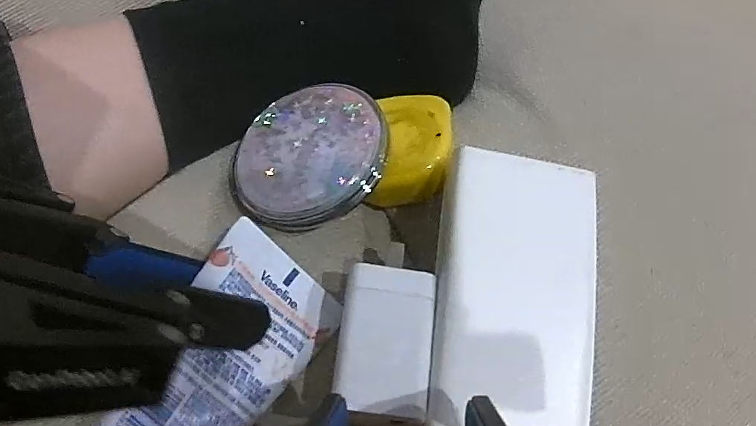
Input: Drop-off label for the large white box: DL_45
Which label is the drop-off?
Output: The drop-off label is DL_45.
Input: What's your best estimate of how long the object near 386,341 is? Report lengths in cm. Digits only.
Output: 5.3
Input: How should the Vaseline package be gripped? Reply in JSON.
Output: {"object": "Vaseline package", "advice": "grip it gently so it isn't squeezed hard"}
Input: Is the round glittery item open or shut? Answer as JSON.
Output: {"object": "round glittery item", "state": "shut"}
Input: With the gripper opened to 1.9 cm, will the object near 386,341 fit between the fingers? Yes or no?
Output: no
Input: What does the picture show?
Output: A gripper is near a Vaseline package, a round glittery item, a yellow object and two white items on a beige fabric surface, with a person's limb in black clothing behind them.
